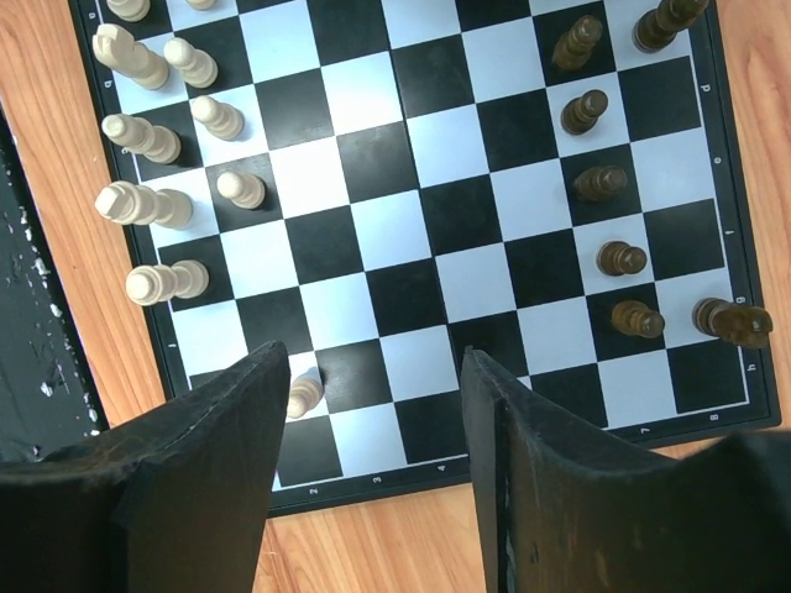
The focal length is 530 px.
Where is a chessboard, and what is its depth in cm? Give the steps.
Location: (412, 253)
Endpoints: (134, 264), (740, 166)
Apparent size = √((740 - 134)² + (264 - 166)²) = 614 px
True size ≈ 28.0 cm
Distance = focal length × true size / apparent size = 530 × 28.0 / 614 = 24.2 cm
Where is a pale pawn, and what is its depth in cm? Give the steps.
Location: (197, 67)
Endpoints: (169, 40), (212, 83)
Apparent size = √((212 - 169)² + (83 - 40)²) = 61 px
True size ≈ 2.6 cm
Distance = focal length × true size / apparent size = 530 × 2.6 / 61 = 22.6 cm
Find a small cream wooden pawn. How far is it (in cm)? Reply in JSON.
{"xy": [215, 114], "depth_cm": 22.0}
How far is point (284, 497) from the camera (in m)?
0.259
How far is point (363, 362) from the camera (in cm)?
25.0
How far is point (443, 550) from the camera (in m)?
0.274
